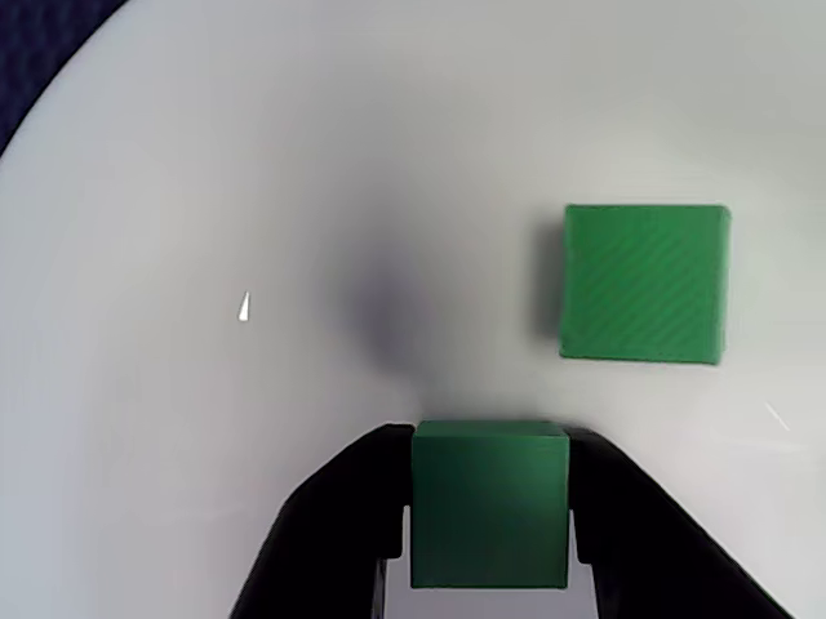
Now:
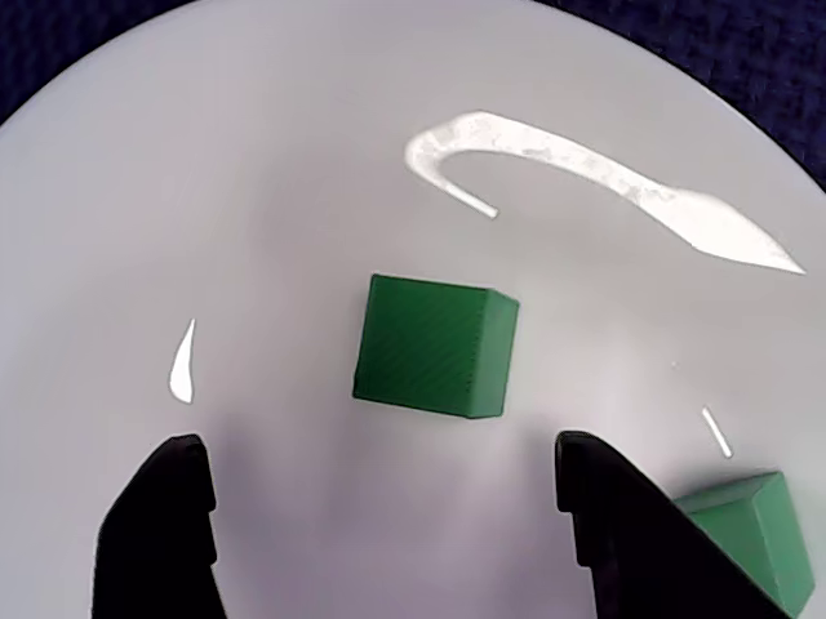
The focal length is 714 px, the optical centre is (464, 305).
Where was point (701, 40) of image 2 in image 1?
out of view
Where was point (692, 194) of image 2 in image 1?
out of view
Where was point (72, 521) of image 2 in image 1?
[178, 567]
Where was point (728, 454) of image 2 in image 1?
out of view
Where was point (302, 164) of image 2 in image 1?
[422, 94]
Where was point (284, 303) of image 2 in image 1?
[426, 269]
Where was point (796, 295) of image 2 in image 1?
out of view
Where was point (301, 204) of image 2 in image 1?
[429, 144]
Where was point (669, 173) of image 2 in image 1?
out of view
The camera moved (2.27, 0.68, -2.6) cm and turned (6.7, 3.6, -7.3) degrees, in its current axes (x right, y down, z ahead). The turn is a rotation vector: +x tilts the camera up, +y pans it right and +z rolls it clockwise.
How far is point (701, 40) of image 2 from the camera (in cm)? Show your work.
In image 1: out of view, so can't triangulate
Estimated depth ≈ 12.8 cm
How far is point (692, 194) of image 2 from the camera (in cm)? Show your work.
In image 1: out of view, so can't triangulate
Estimated depth ≈ 11.9 cm
